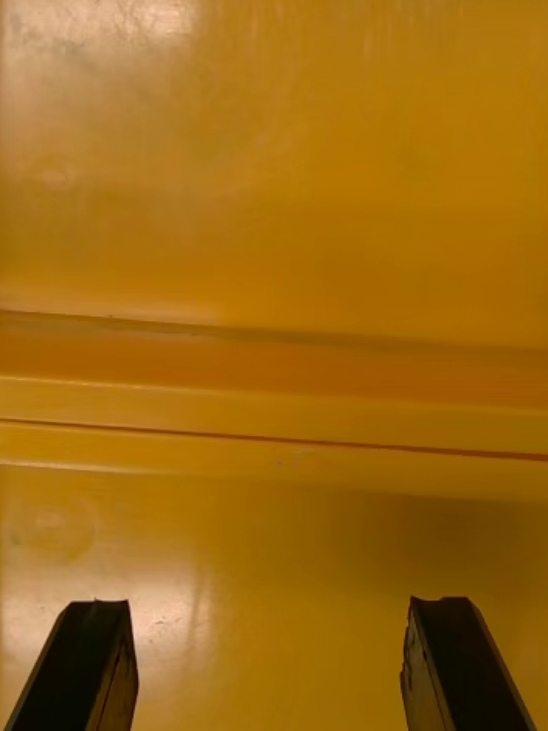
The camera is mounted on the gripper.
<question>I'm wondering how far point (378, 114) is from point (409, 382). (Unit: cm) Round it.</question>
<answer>10</answer>
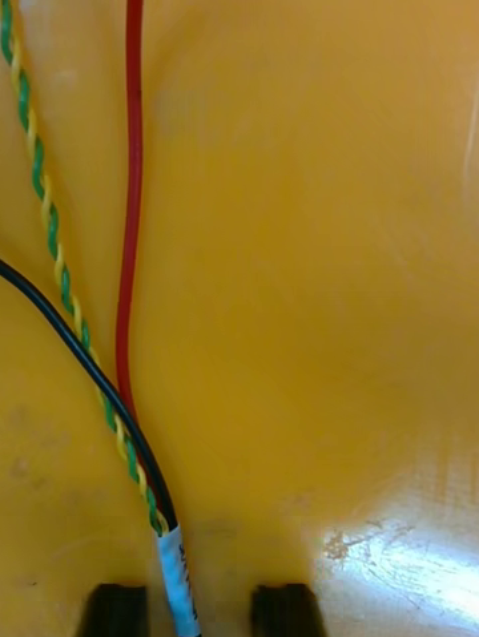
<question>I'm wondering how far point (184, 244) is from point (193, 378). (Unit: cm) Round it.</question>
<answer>2</answer>
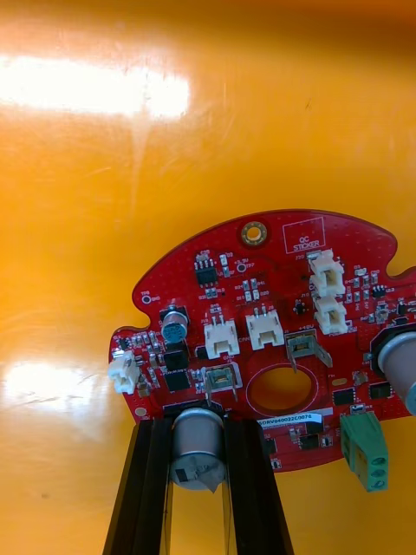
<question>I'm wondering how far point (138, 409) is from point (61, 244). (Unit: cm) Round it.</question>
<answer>6</answer>
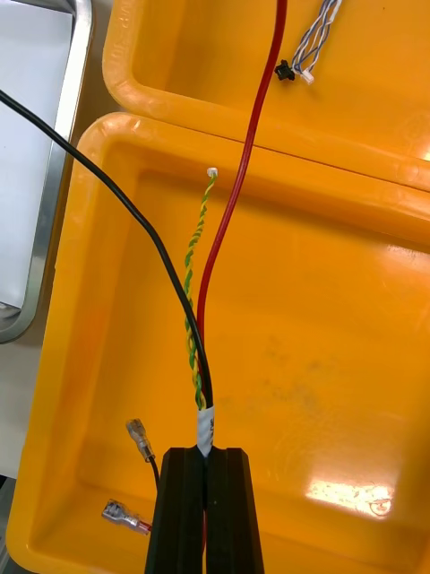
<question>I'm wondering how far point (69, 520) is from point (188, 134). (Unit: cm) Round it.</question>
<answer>29</answer>
